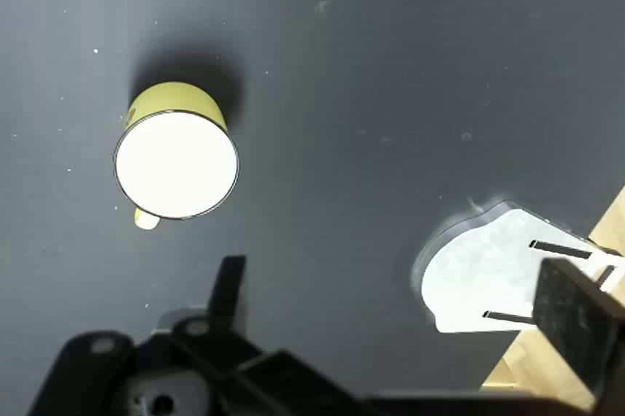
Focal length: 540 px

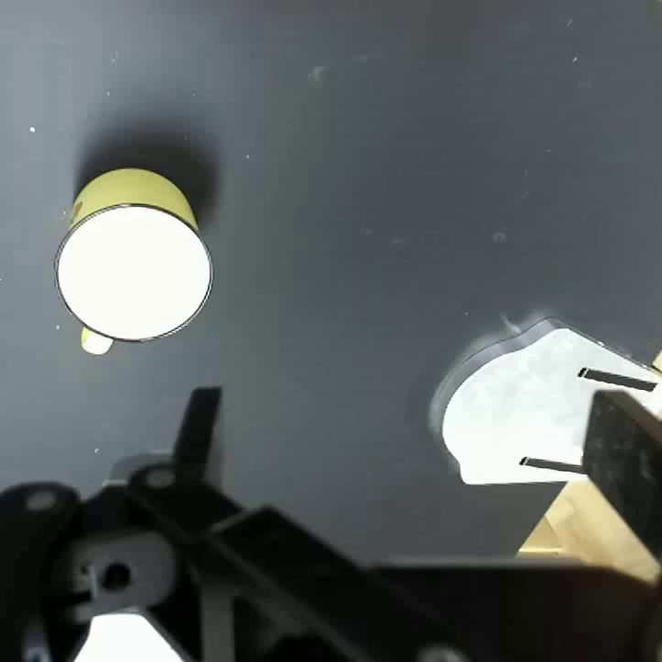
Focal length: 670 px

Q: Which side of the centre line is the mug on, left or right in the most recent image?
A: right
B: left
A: B
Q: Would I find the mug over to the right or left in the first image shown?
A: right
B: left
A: B
